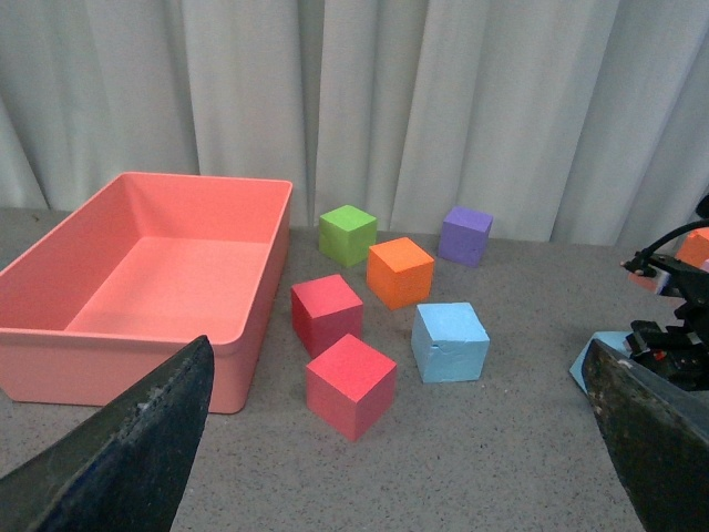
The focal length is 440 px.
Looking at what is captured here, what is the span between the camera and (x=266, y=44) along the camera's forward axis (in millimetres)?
575

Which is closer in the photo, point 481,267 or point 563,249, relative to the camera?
point 481,267

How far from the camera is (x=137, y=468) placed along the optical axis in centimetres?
7.0

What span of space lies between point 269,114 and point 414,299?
13.06 inches

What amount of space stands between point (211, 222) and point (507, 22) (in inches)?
19.04

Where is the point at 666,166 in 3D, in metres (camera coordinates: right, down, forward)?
(0.481, -0.163, 0.673)

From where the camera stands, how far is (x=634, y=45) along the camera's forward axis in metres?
0.576

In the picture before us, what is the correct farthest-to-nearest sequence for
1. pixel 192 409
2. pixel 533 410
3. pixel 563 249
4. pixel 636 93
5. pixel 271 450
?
pixel 563 249 → pixel 636 93 → pixel 533 410 → pixel 271 450 → pixel 192 409

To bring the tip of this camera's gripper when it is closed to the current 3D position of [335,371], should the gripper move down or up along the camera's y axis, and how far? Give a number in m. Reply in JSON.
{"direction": "down", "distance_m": 0.068}

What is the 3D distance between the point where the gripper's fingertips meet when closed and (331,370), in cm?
29.4

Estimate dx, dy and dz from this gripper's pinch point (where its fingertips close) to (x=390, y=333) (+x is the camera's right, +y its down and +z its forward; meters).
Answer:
(0.033, 0.053, 0.421)

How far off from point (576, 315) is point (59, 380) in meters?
0.581

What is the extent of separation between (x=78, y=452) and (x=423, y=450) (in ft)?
1.207

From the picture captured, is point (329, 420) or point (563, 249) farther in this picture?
point (563, 249)

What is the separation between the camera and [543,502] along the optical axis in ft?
1.170

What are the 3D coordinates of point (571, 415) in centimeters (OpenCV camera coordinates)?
(21.5, 14.1, 43.5)

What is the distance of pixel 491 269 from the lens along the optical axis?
2.156ft

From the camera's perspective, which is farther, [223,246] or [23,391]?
[223,246]

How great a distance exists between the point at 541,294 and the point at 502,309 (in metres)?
0.079

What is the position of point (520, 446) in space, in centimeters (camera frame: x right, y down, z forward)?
(15.2, 15.8, 40.1)

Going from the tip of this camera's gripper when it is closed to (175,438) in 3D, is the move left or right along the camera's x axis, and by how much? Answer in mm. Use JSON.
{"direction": "left", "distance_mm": 43}

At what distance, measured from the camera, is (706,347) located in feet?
1.155

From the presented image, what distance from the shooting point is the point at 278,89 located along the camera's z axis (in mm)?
607

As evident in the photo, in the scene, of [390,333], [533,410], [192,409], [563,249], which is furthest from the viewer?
[563,249]

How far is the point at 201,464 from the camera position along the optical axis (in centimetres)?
36.8

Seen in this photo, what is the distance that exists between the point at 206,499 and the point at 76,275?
1.038 feet

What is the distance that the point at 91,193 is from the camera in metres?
0.728
